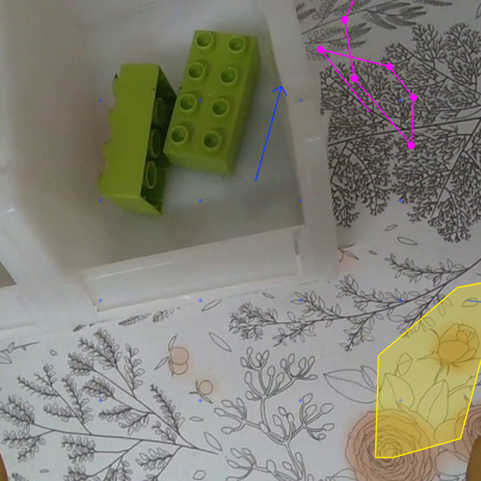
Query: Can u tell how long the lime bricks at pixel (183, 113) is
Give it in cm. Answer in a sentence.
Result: Physically, the lime bricks at pixel (183, 113) is about 6.6 centimeters in length.
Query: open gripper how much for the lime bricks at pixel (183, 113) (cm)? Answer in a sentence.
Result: Edge to edge, the lime bricks at pixel (183, 113) spans 3.5 centimeters.
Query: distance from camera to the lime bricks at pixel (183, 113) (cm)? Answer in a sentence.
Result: The lime bricks at pixel (183, 113) sits 22.0 centimeters from the camera.
